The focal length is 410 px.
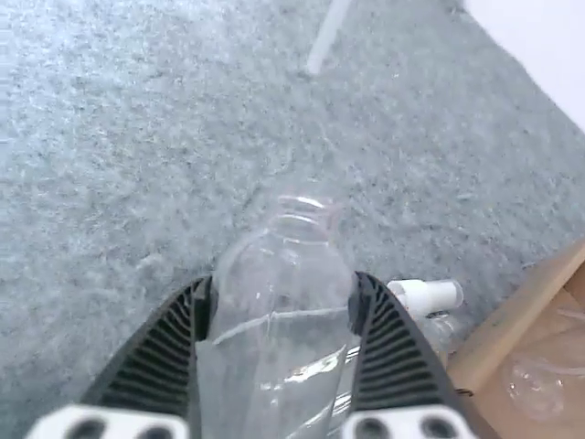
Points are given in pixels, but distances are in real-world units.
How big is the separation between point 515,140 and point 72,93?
357 millimetres

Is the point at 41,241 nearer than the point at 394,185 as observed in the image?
Yes

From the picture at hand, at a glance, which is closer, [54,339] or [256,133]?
[54,339]

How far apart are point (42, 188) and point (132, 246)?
0.062 m

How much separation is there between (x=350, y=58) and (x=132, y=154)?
0.690ft

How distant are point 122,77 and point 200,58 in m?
0.060

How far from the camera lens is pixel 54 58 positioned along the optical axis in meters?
0.281

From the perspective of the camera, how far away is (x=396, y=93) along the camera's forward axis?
0.360 metres

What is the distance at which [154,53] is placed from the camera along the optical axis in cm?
30.6

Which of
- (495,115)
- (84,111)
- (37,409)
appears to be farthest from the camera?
(495,115)

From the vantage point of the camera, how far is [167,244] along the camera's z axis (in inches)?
9.08

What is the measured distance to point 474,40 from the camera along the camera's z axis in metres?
0.427

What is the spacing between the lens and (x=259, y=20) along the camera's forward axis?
0.356m

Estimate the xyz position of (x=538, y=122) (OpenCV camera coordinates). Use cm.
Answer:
(22.6, -9.3, 39.3)

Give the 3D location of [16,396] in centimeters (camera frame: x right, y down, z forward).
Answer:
(-12.4, 7.7, 17.9)

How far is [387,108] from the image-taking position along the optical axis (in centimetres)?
34.6

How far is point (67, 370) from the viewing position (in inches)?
7.40
